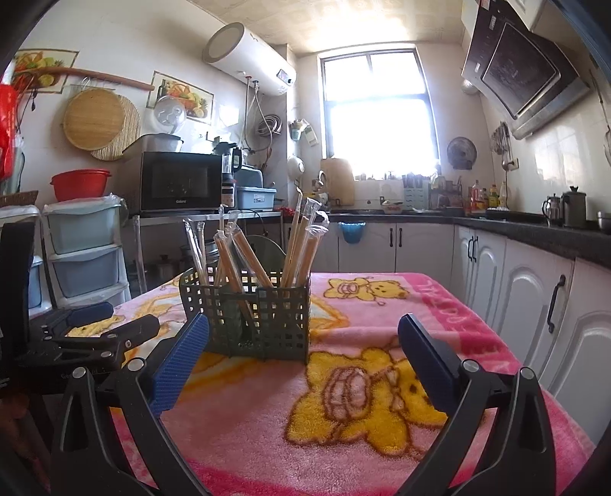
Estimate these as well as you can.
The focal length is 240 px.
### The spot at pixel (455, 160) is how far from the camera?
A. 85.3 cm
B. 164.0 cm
B

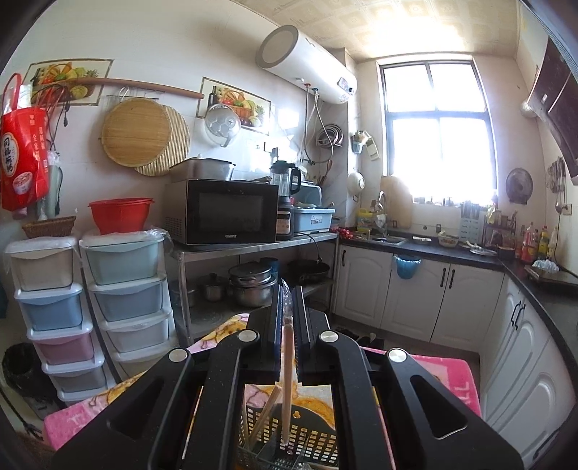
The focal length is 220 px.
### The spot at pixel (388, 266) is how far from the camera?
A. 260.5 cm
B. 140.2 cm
B

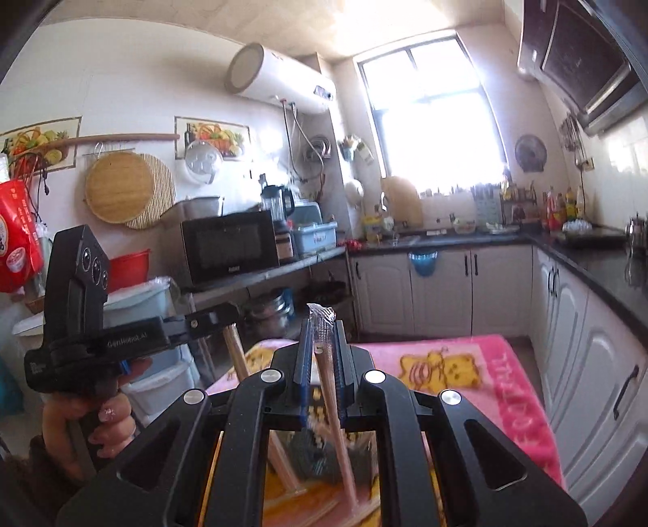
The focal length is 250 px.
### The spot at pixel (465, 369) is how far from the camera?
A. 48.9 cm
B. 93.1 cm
A

